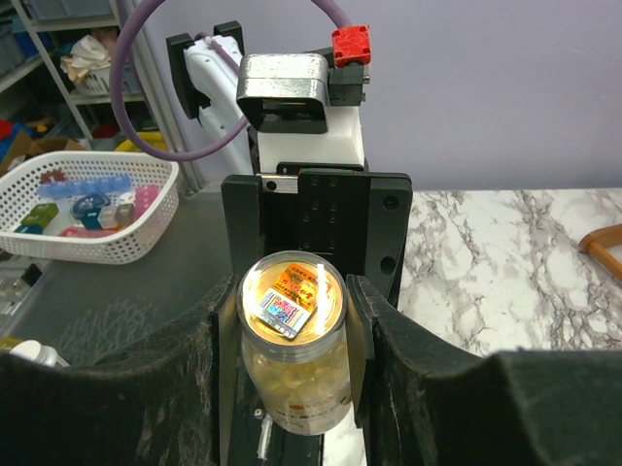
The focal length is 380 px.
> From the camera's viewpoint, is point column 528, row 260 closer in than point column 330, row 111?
no
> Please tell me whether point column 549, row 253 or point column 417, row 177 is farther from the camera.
point column 417, row 177
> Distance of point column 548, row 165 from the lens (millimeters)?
712
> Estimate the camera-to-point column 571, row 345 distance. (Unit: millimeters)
486
